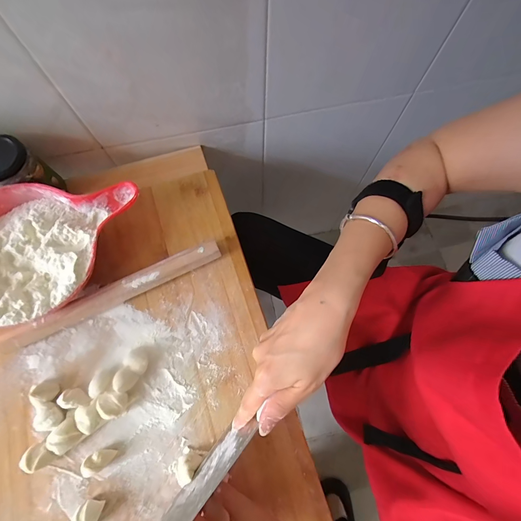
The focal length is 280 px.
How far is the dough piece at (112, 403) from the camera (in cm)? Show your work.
Edges: (95, 403), (128, 403)
Real span ~ 3.7 cm
Apparent span = 128 - 95 = 33 px
Depth = focal length * real span / apparent span = 280 * 3.7 / 33 = 31.4 cm
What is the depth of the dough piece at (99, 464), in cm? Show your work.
Edges: (82, 475), (117, 450)
Real span ~ 4.6 cm
Apparent span = sqrt((117 - 82)**2 + (475 - 450)**2) = 43 px
Depth = focal length * real span / apparent span = 280 * 4.6 / 43 = 30.0 cm
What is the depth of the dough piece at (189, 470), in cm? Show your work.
Edges: (196, 451), (178, 483)
Real span ~ 3.9 cm
Apparent span = sqrt((196 - 178)**2 + (483 - 451)**2) = 37 px
Depth = focal length * real span / apparent span = 280 * 3.9 / 37 = 29.5 cm
